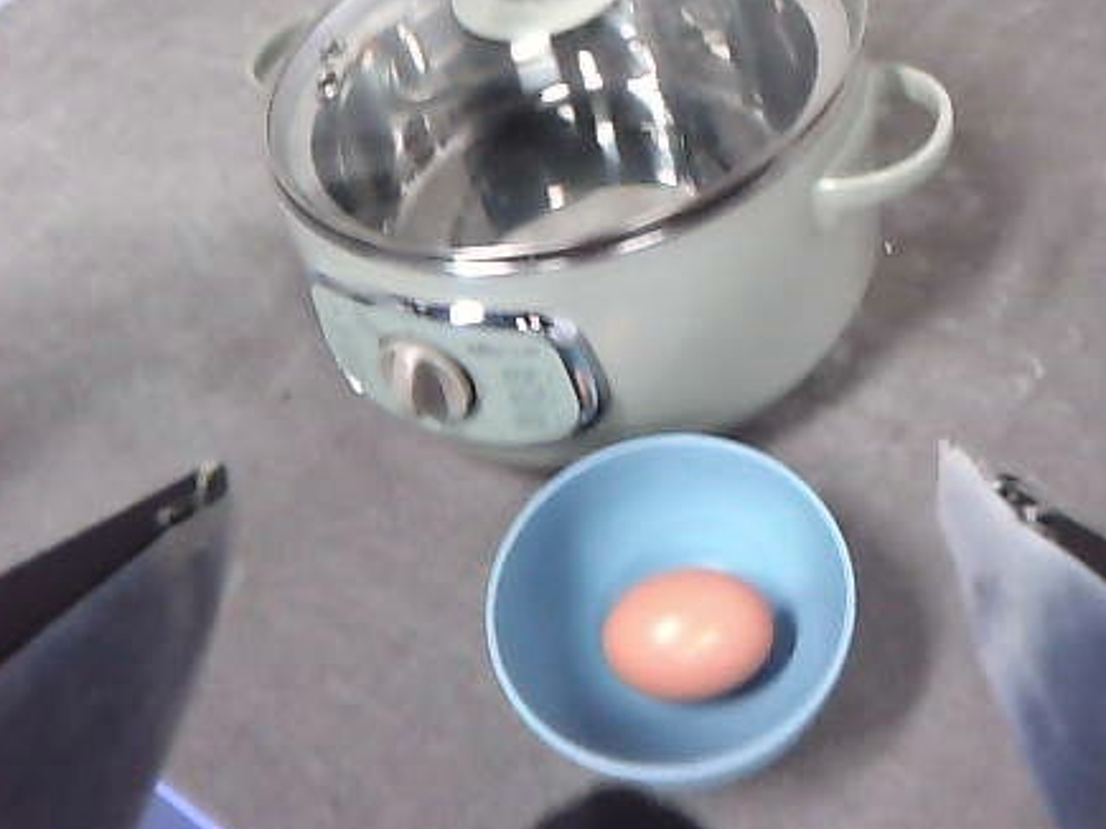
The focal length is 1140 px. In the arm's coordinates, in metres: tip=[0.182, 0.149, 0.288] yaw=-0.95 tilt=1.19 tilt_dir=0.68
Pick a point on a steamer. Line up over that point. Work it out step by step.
Steamer: at (708, 278)
Going straight down, the gripper lands: below the picture
Offset right in the picture ≈ 0.016 m
Offset up in the picture ≈ 0.204 m
Picture right, in the arm's axes = (cos(yaw), sin(yaw)) = (cos(-0.95), sin(-0.95)) = (0.582, -0.813)
Picture up, in the arm's axes = (-sin(yaw), cos(yaw)) = (0.813, 0.582)
Move = offset right × picture right + offset up × picture up = 0.016 × (0.582, -0.813) + 0.204 × (0.813, 0.582) = (0.175, 0.106) m
New position = tip + move = (0.182, 0.149) + (0.175, 0.106) = (0.357, 0.255) m
Length of the move = √(0.175² + 0.106²) = 0.205 m
Lined up before the move (within 0.02 m)? 0.205 ≥ 0.02, so no
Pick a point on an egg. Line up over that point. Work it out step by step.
Egg: at (687, 631)
Going straight down, the gripper lands: below the picture
Offset right in the picture ≈ -0.003 m
Offset up in the picture ≈ 0.115 m
Picture right, in the arm's axes = (cos(yaw), sin(yaw)) = (cos(-0.95), sin(-0.95)) = (0.582, -0.813)
Picture up, in the arm's axes = (-sin(yaw), cos(yaw)) = (0.813, 0.582)
Move = offset right × picture right + offset up × picture up = -0.003 × (0.582, -0.813) + 0.115 × (0.813, 0.582) = (0.092, 0.069) m
New position = tip + move = (0.182, 0.149) + (0.092, 0.069) = (0.274, 0.218) m
Length of the move = √(0.092² + 0.069²) = 0.115 m
Lined up before the move (within 0.02 m)? 0.115 ≥ 0.02, so no
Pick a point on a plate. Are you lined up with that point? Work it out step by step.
Plate: at (530, 611)
Going straight down, the gripper lands: below the picture
Offset right in the picture ≈ -0.057 m
Offset up in the picture ≈ 0.130 m
Picture right, in the arm's axes = (cos(yaw), sin(yaw)) = (cos(-0.95), sin(-0.95)) = (0.582, -0.813)
Picture up, in the arm's axes = (-sin(yaw), cos(yaw)) = (0.813, 0.582)
Move = offset right × picture right + offset up × picture up = -0.057 × (0.582, -0.813) + 0.130 × (0.813, 0.582) = (0.073, 0.122) m
New position = tip + move = (0.182, 0.149) + (0.073, 0.122) = (0.255, 0.271) m
Length of the move = √(0.073² + 0.122²) = 0.142 m
Lined up (within 0.02 m)? 0.142 ≥ 0.02, so no
